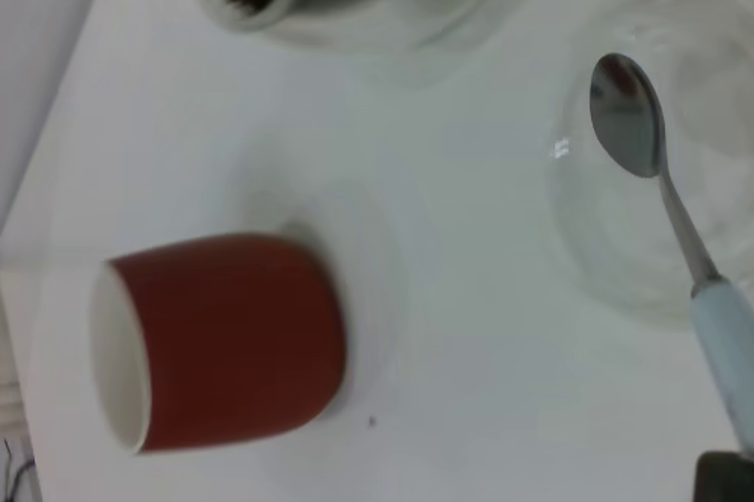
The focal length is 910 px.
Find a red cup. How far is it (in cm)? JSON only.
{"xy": [219, 332], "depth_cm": 35.9}
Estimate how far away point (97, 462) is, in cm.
73.8
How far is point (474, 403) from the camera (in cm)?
32.5
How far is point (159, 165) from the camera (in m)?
0.547
